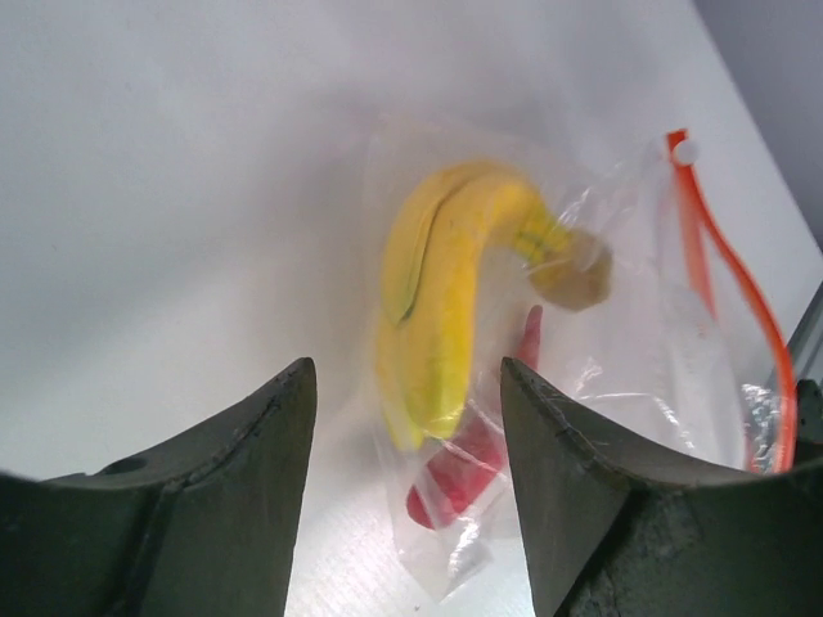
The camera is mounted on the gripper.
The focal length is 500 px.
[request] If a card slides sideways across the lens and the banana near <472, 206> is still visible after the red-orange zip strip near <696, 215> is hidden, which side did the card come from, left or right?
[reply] right
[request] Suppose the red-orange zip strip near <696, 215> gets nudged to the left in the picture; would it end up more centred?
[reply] yes
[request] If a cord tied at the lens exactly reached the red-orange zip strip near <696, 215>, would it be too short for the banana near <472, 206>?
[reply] no
